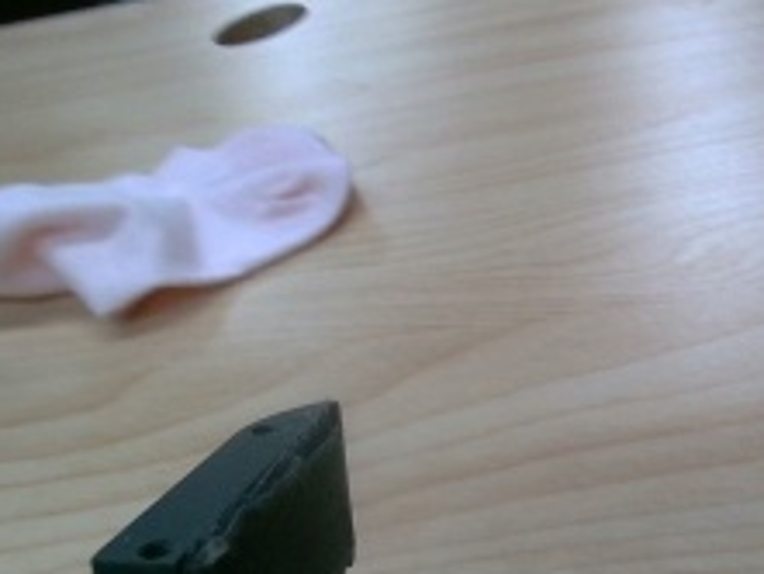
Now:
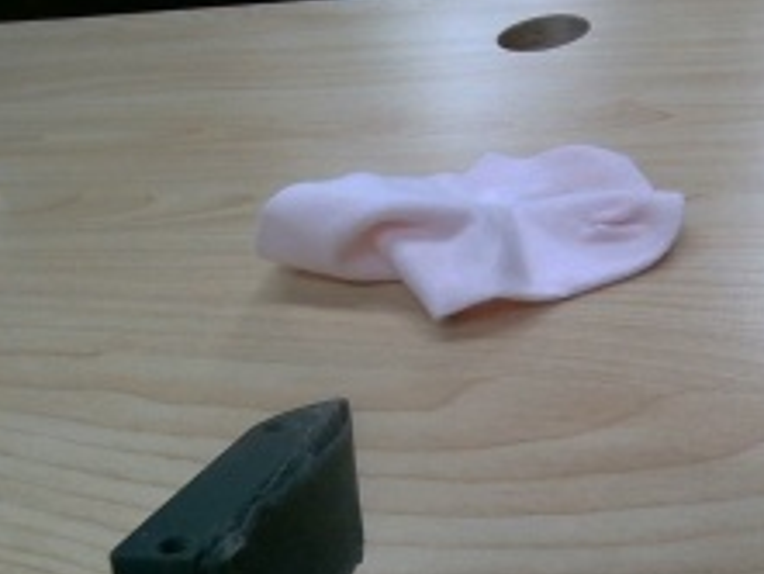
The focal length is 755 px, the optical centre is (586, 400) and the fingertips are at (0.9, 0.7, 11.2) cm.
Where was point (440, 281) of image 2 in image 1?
[99, 279]
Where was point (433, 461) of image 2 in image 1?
[93, 457]
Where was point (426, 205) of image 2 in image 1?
[76, 206]
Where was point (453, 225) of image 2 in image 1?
[109, 221]
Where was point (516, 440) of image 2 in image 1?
[177, 421]
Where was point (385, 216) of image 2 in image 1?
[32, 223]
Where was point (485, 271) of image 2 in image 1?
[143, 262]
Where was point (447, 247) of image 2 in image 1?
[106, 244]
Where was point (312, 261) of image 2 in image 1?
out of view
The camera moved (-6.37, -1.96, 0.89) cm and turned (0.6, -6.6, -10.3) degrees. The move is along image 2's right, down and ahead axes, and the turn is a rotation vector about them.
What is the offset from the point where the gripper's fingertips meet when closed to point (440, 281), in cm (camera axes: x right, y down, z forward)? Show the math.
In image 1: (99, 279)
Lens distortion: small
With the camera's turn undone = (99, 279) rotated by (-0.6, 6.6, 10.3) degrees = (241, 222)
Shift in x = 241 - 440 = -199 px
Pixels from centre = 241 - 586 = -345 px
Depth = (focal length * move right - pixels from centre * move ahead) / shift = (755 * (-6.37) - (-345) * 0.89) / (-199) = (-4809.35 - (-307.05)) / (-199) = -4502.3 / (-199) = 22.6 cm
Right of the camera = (x - centre x) * depth / focal length = (440 - 586) * 22.6 / 755 = -4.4 cm
Down from the camera = (y - centre y) * depth / focal length = (281 - 400) * 22.6 / 755 = -3.6 cm
Offset = (right, down, depth) - fingertips = (-4.4, -3.6, 22.6) - (0.9, 0.7, 11.2) = (-5.3, -4.3, 11.4) cm
Would the fingertips close on that exact spot? no
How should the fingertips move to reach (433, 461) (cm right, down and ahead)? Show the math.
In image 1: (93, 457)
Lens distortion: small
With the camera's turn undone = (93, 457) rotated by (-0.6, 6.6, 10.3) degrees = (206, 385)
Shift in x = 206 - 433 = -227 px
Pixels from centre = 206 - 586 = -380 px
Depth = (focal length * move right - pixels from centre * move ahead) / shift = (755 * (-6.37) - (-380) * 0.89) / (-227) = (-4809.35 - (-338.2)) / (-227) = -4471.15 / (-227) = 19.7 cm
Right of the camera = (x - centre x) * depth / focal length = (433 - 586) * 19.7 / 755 = -4.0 cm
Down from the camera = (y - centre y) * depth / focal length = (461 - 400) * 19.7 / 755 = 1.6 cm
Offset = (right, down, depth) - fingertips = (-4.0, 1.6, 19.7) - (0.9, 0.7, 11.2) = (-4.9, 0.9, 8.5) cm
Would the fingertips close on that exact spot? no
